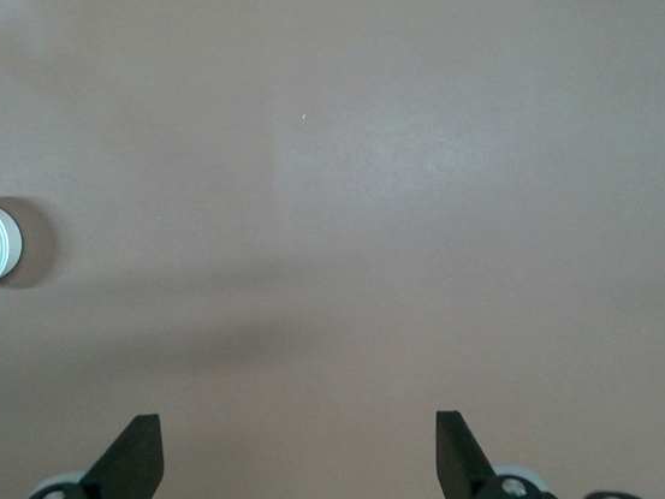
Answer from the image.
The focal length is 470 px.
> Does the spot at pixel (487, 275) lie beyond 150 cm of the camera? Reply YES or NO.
NO
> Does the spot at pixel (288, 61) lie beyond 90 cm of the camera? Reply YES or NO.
NO
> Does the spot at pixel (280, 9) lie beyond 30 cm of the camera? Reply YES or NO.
YES
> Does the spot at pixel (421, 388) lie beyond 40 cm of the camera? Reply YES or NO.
YES
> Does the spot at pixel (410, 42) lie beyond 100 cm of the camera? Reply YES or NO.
NO
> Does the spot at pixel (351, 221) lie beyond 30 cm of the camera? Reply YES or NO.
YES
